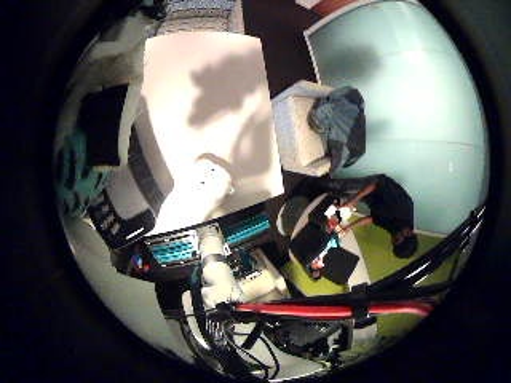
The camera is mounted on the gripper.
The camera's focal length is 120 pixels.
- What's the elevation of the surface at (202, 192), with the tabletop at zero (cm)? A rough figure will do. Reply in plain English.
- The surface at (202, 192) is 8 centimeters above the tabletop.
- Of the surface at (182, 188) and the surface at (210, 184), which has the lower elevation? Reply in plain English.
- The one that's lower is the surface at (182, 188).
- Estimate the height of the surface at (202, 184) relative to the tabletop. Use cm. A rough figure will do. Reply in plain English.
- Relative to the tabletop, the height of the surface at (202, 184) is 8 centimeters.
